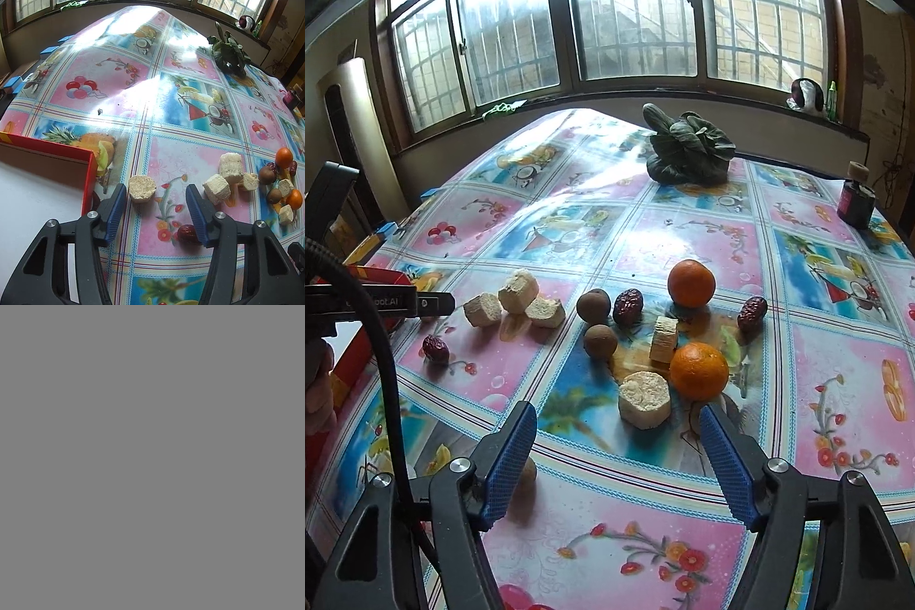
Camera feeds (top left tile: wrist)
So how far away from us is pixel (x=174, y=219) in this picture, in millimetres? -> 123 millimetres
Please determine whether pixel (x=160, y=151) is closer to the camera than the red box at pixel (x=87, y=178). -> No
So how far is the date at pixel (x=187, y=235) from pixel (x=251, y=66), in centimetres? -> 63.3 centimetres
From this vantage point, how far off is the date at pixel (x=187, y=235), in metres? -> 0.104 metres
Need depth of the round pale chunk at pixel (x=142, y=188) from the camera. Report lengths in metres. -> 0.120 metres
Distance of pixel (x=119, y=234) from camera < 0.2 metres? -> Yes
